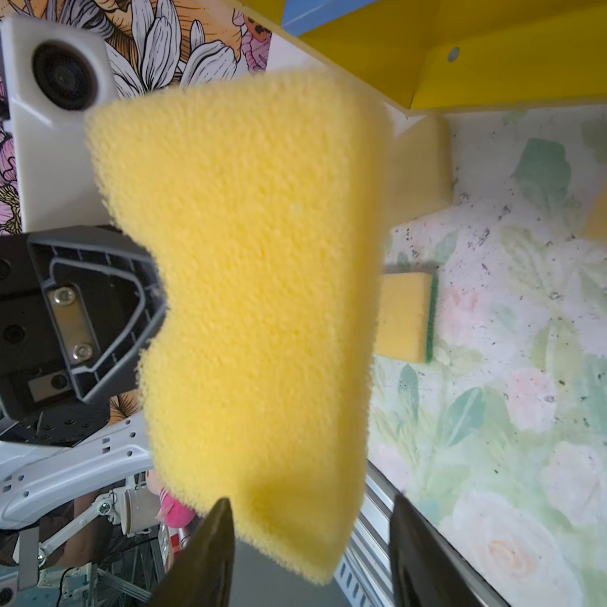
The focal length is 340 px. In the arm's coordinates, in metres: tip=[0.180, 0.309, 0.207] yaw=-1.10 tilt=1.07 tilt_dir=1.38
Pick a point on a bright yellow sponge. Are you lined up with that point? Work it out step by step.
Bright yellow sponge: at (240, 169)
Going straight down, the gripper lands at: (306, 515)
Gap right in the picture ≈ 0.021 m (measured in the arm's xy plane; from this camera angle, the point appears left of the landing spot)
Gap up in the picture ≈ 0.076 m
Picture right, in the arm's axes = (cos(yaw), sin(yaw)) = (cos(-1.10), sin(-1.10)) = (0.454, -0.891)
Picture up, in the arm's axes = (-sin(yaw), cos(yaw)) = (0.891, 0.454)
Move = gap right · picture right + gap up · picture up = 0.021 · (0.454, -0.891) + 0.076 · (0.891, 0.454) = (0.077, 0.016) m
Goal = tip + move = (0.180, 0.309) + (0.077, 0.016) = (0.257, 0.325) m
Length of the move = √(0.077² + 0.016²) = 0.079 m
Lined up (within 0.02 m)? 0.079 ≥ 0.02, so no
